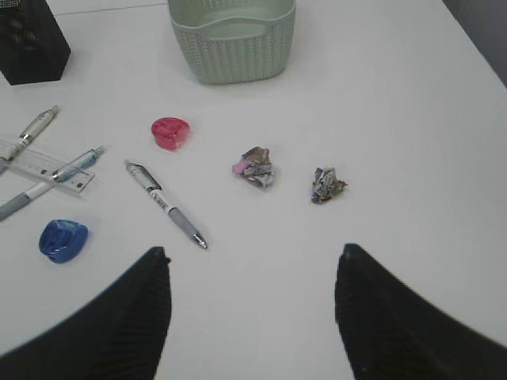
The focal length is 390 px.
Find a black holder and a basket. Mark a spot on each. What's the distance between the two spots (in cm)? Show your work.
Black holder: at (34, 47), depth ≈ 49.9 cm
Basket: at (234, 41), depth ≈ 44.2 cm
Gap in the image plane ≈ 25.9 cm
Depth gap = 49.9 − 44.2 = 5.7 cm
Distance = √(gap in the image plane² + depth gap²) = √(25.9² + 5.7²) = 26.5 cm
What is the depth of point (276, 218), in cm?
38.3
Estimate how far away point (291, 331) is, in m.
0.32
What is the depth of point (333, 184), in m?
0.38
